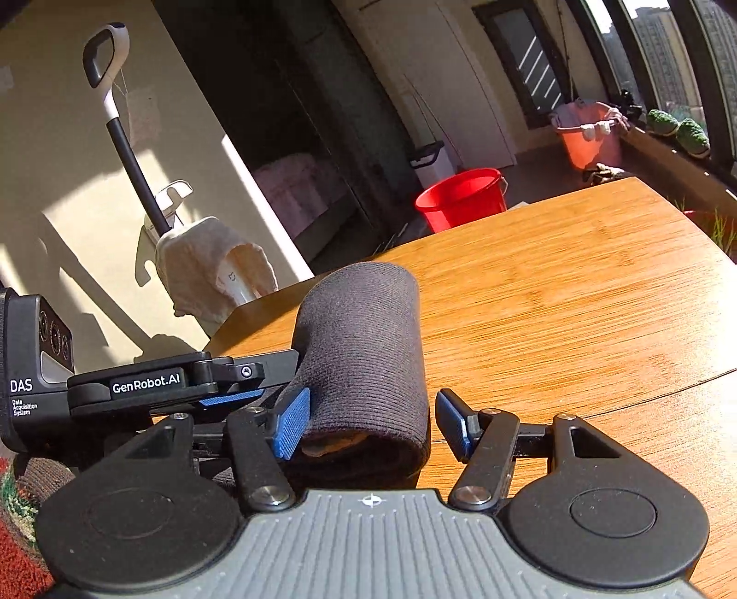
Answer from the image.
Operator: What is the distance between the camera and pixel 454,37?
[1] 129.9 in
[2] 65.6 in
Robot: 2
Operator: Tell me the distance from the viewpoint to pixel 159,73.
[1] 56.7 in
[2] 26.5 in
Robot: 2
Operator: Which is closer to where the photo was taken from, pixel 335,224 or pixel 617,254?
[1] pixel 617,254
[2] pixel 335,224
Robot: 1
